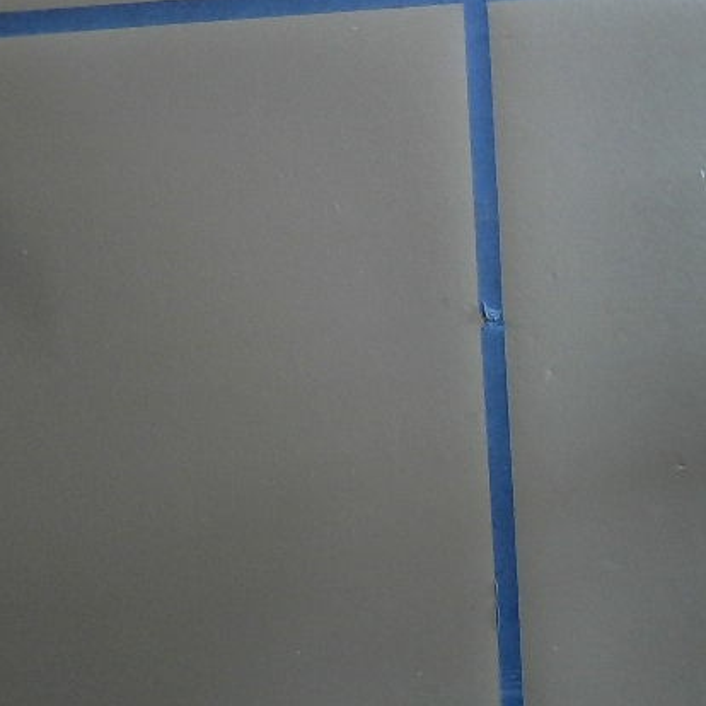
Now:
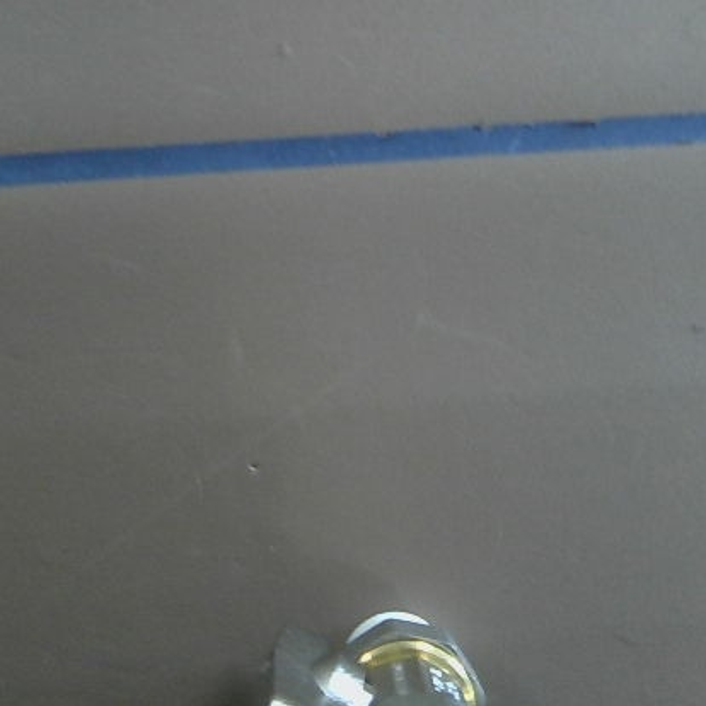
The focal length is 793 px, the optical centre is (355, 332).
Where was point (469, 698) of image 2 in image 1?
out of view
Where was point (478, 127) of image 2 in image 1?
out of view
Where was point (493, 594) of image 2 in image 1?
out of view
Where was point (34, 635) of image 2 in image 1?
out of view
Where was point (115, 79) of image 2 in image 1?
out of view
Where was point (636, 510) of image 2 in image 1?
out of view
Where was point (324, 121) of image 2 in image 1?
out of view
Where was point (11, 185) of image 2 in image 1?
out of view
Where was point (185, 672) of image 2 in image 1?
out of view
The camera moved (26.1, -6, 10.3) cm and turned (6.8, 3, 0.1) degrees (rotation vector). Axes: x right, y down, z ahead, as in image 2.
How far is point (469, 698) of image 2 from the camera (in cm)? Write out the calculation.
Same point in image 1: out of view, so can't triangulate
Depth by eye: about 23.5 cm
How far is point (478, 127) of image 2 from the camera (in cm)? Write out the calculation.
Same point in image 1: out of view, so can't triangulate
Depth by eye: about 25.2 cm
